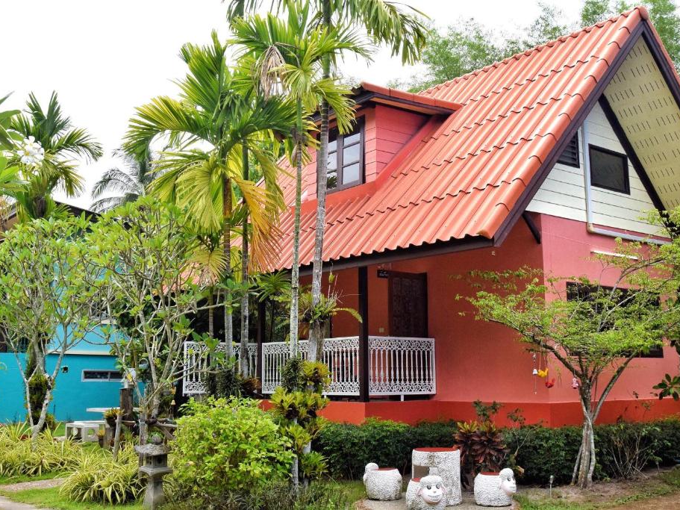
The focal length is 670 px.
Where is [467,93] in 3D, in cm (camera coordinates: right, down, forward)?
(265, -335, 1397)

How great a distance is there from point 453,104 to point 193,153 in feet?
18.2

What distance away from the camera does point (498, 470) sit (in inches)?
355

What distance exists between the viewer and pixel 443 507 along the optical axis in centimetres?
800

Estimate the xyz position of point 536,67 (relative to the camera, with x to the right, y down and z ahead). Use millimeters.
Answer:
(3773, -3603, 12955)

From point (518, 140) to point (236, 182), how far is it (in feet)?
14.7

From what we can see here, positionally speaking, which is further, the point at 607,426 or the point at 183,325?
the point at 607,426

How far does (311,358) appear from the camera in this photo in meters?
9.08

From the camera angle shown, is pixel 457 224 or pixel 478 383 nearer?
pixel 457 224

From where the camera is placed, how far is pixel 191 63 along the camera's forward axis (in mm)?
10459

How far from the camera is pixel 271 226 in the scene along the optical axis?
10981mm

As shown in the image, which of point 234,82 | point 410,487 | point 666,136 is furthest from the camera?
point 666,136

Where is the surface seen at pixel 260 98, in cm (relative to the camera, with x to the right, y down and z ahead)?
(-118, -233, 997)

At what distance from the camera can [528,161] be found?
31.2 ft

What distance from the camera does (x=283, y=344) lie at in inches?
496

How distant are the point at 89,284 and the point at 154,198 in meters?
2.35

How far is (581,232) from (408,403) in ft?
13.5

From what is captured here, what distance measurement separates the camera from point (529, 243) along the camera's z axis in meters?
10.8

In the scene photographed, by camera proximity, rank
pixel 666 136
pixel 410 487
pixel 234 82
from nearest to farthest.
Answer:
pixel 410 487 → pixel 234 82 → pixel 666 136

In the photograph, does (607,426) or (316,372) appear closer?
(316,372)

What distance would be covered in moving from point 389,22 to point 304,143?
81.0 inches

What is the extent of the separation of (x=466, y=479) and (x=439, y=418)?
2100 millimetres

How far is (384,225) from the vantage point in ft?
36.0
